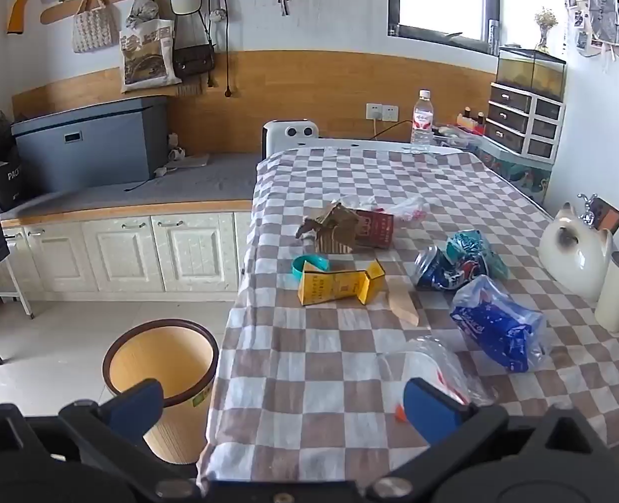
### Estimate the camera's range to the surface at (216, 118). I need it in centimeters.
Close to 177.2 centimeters.

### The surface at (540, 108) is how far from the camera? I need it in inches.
About 50.1 inches.

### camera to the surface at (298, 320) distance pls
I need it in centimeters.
43.2 centimeters.

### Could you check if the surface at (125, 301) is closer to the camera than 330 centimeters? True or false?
True.

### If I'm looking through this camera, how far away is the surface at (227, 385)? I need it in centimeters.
Maybe 34.4 centimeters.

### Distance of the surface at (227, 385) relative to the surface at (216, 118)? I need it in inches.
approx 66.4 inches

